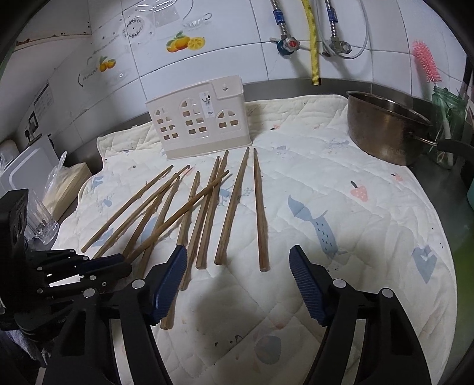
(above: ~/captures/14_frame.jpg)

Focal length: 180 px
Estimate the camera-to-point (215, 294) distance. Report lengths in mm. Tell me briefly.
About 141 mm.

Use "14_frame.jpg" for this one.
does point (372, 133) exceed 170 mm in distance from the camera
Yes.

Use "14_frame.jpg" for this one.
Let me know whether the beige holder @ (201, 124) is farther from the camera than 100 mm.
Yes.

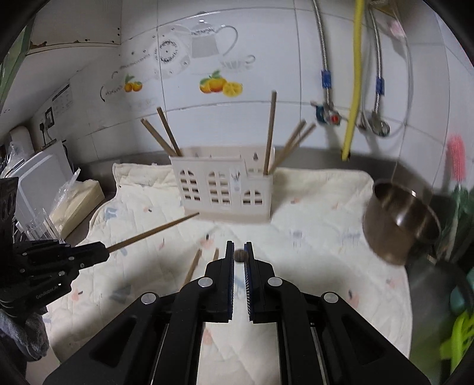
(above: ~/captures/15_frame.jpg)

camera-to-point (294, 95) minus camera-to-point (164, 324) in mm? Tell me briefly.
About 284 mm further away.

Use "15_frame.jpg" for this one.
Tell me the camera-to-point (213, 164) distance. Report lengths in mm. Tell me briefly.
Around 305 mm.

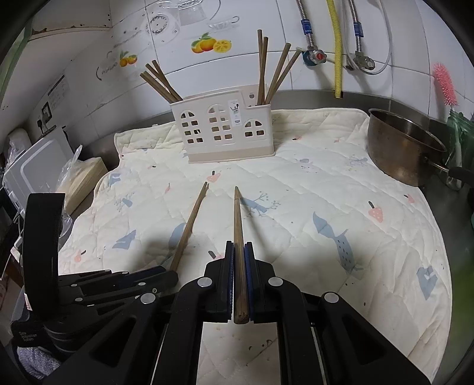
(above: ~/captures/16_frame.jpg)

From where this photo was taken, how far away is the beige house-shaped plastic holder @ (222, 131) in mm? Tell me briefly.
Roughly 332 mm from the viewpoint.

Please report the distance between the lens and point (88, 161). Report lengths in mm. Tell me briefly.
About 472 mm.

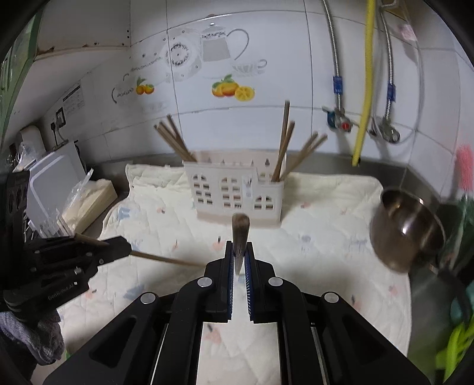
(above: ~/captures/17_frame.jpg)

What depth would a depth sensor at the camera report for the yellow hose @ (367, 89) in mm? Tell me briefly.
Maybe 262 mm.

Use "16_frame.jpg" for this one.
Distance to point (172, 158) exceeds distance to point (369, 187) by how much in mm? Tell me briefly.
Close to 203 mm.

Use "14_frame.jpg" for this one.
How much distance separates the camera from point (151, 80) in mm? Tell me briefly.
I'd say 373 mm.

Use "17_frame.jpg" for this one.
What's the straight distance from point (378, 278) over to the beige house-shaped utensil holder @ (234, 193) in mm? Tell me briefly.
~323 mm

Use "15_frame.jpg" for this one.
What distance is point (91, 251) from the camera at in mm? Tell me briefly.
Around 142 mm.

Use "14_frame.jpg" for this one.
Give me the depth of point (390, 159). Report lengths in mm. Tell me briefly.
219 mm or so.

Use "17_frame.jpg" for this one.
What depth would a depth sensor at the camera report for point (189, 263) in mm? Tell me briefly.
About 302 mm.

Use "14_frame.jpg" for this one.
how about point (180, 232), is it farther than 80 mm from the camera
Yes.

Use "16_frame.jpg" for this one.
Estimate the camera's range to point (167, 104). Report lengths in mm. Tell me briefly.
The camera is 435 mm from point (167, 104).

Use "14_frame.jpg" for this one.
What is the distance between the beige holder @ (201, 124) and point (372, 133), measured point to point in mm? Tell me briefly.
The distance is about 306 mm.

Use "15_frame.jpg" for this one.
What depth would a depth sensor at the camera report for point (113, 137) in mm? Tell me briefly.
Somewhere near 457 mm.

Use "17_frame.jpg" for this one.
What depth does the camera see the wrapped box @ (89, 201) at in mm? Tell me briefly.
It's about 446 mm away.

